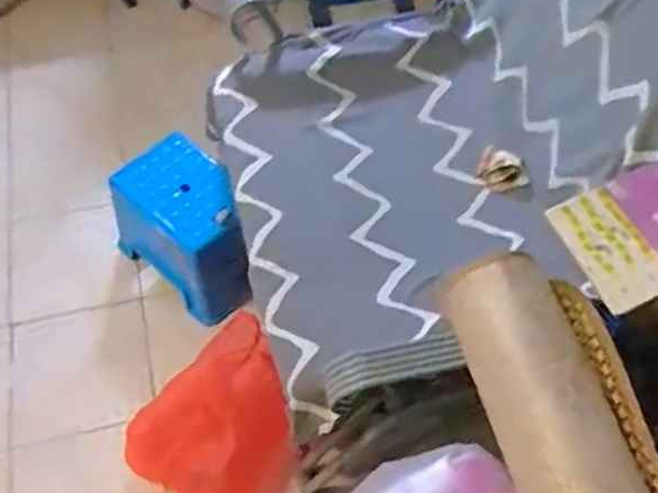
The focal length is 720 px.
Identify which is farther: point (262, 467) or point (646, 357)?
point (262, 467)

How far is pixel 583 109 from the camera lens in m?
1.159

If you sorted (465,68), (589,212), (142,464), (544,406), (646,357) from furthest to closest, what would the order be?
1. (465,68)
2. (142,464)
3. (646,357)
4. (589,212)
5. (544,406)

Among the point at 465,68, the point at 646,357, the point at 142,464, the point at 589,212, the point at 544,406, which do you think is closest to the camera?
the point at 544,406

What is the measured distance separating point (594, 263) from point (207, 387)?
2.462ft

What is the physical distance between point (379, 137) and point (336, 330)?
0.452 meters

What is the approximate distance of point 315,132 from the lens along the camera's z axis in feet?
4.665

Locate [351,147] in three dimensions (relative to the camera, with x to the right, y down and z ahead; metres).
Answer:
(0.045, -0.192, 1.399)

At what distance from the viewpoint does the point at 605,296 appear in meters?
0.840

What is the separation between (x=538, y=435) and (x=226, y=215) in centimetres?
96.9

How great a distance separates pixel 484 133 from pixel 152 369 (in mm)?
846

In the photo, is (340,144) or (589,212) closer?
(589,212)

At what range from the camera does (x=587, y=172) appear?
1.190 meters

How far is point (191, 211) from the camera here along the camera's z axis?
4.926 ft

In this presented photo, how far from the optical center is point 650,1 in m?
1.027

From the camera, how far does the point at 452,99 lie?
1463 mm

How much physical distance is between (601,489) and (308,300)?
26.74 inches

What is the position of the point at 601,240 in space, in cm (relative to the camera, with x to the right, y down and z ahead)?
(32.5, -0.7, 85.0)

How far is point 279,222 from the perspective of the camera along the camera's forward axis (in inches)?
51.37

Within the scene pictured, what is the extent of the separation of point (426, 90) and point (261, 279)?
55.9cm

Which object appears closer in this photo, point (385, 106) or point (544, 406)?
point (544, 406)

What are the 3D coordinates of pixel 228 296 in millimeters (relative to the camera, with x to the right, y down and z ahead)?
(-213, 105, 1517)

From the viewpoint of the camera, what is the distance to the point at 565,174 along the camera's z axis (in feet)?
4.034
